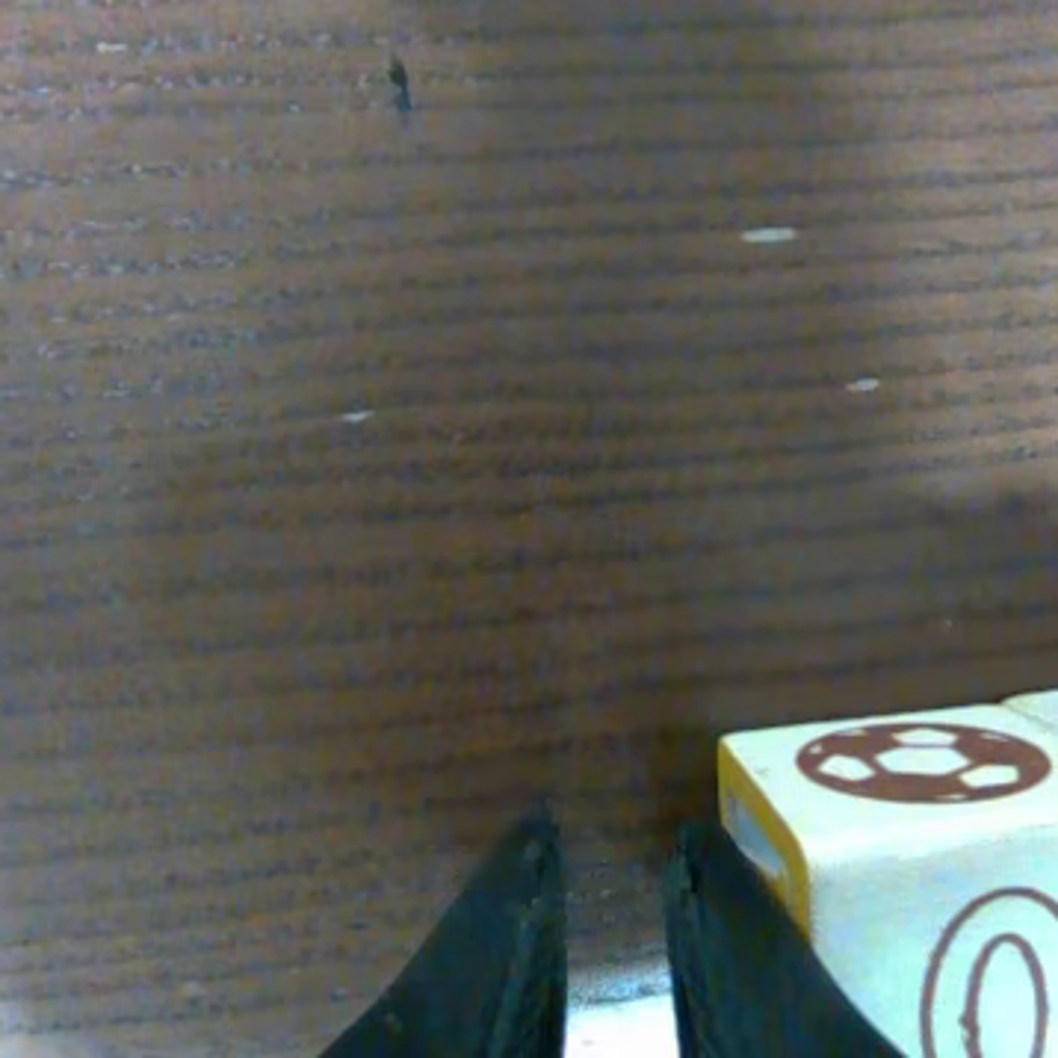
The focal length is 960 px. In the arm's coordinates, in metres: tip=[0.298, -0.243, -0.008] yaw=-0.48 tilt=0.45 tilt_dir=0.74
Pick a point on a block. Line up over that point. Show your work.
Block: at (973, 855)
Where the gripper would land: (607, 857)
Error right in the picture ≈ 0.024 m
Error up in the picture ≈ 0.010 m
Picture right, in the arm's axes = (cos(yaw), sin(yaw)) = (cos(-0.48), sin(-0.48)) = (0.887, -0.462)
Picture up, in the arm's axes = (-sin(yaw), cos(yaw)) = (0.462, 0.887)
Move = error right · picture right + error up · picture up = 0.024 · (0.887, -0.462) + 0.010 · (0.462, 0.887) = (0.026, -0.002) m
Target = tip + move = (0.298, -0.243) + (0.026, -0.002) = (0.324, -0.245) m
Distance to move = √(0.026² + (-0.002)²) = 0.026 m
Already lined up (within 0.02 m)? 0.026 ≥ 0.02, so no
